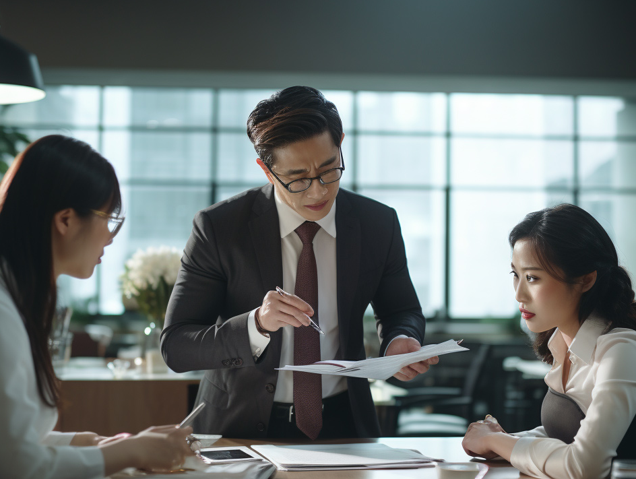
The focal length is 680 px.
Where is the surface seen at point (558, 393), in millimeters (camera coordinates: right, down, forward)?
(550, 352, 1529)

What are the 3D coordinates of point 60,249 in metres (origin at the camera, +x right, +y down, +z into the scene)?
(-0.48, 0.02, 1.28)

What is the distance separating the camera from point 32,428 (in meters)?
1.06

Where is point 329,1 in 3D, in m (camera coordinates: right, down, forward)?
(0.10, -1.97, 5.68)

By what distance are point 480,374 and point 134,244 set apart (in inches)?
171

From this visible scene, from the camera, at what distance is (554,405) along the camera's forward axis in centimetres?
152

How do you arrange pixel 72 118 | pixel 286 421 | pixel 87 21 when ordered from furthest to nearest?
pixel 72 118
pixel 87 21
pixel 286 421

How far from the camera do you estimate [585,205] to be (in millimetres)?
7489

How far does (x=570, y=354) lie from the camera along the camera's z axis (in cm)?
157

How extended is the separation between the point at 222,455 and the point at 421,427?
108 inches

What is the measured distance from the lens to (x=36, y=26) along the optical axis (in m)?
5.60

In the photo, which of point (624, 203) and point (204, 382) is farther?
point (624, 203)

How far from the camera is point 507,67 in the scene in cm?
570

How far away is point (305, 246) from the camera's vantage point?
1882 millimetres

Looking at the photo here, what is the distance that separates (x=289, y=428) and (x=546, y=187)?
641 cm

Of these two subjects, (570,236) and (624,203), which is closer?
(570,236)

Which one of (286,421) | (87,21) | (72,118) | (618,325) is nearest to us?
(618,325)

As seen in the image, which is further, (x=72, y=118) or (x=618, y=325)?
(x=72, y=118)

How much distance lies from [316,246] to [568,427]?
821 mm

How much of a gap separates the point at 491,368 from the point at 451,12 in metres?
3.30

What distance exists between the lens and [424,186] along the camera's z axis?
752 cm

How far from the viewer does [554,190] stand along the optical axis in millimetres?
7526

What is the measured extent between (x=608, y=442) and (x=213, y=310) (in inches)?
42.3
